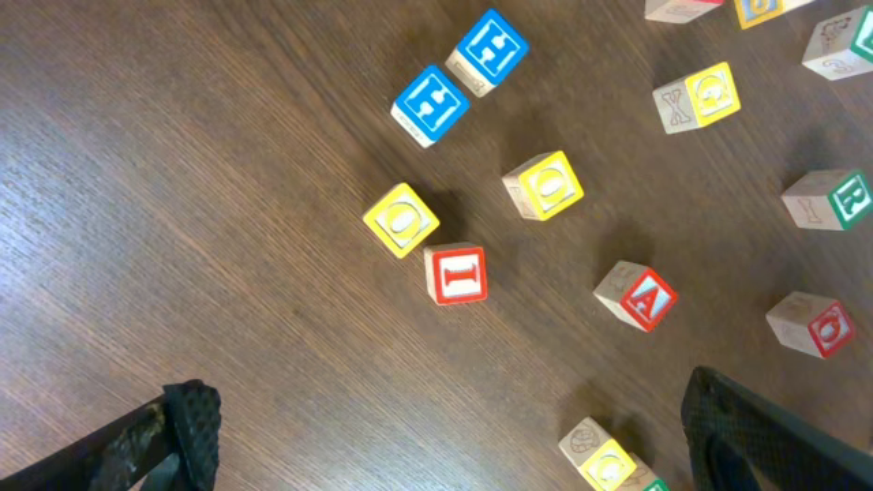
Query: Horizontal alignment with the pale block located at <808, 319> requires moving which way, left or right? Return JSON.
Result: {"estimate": "right"}
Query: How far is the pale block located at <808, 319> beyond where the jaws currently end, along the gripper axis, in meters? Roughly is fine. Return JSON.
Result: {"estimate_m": 0.18}
